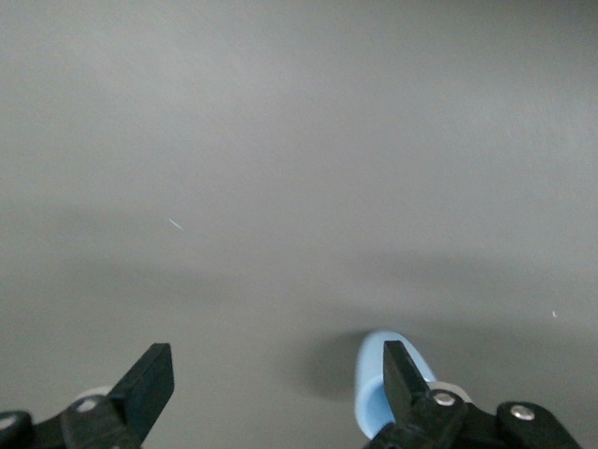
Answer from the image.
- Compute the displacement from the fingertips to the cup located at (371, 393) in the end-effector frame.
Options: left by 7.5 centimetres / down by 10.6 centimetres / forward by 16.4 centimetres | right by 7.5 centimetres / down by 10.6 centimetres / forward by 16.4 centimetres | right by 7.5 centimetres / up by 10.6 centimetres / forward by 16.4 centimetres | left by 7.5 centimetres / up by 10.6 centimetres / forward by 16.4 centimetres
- right by 7.5 centimetres / down by 10.6 centimetres / forward by 16.4 centimetres
